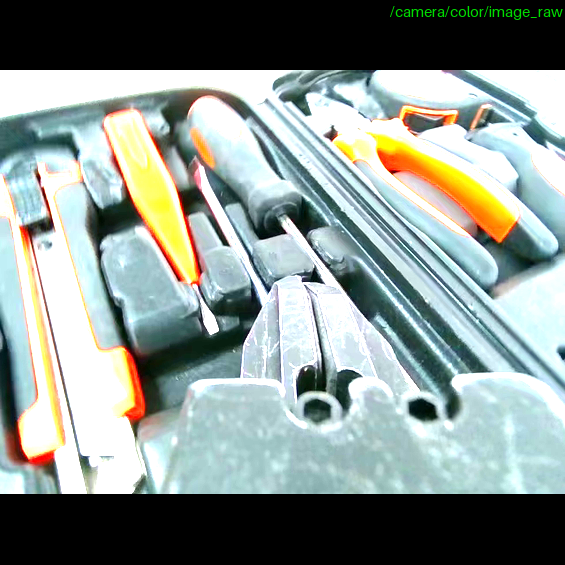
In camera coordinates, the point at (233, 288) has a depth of 11.8 centimeters.
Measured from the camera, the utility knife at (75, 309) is 11.7 centimeters away.
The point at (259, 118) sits 17.5 centimeters from the camera.
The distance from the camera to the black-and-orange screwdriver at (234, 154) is 15.5 centimeters.
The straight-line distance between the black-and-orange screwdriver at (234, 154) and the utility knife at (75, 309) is 9.0 centimeters.
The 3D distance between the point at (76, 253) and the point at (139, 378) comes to 5.0 centimeters.
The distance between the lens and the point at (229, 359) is 11.8 centimeters.
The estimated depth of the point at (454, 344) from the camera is 11.0 centimeters.
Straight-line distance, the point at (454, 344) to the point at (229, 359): 7.2 centimeters.
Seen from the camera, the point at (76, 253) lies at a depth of 12.2 centimeters.
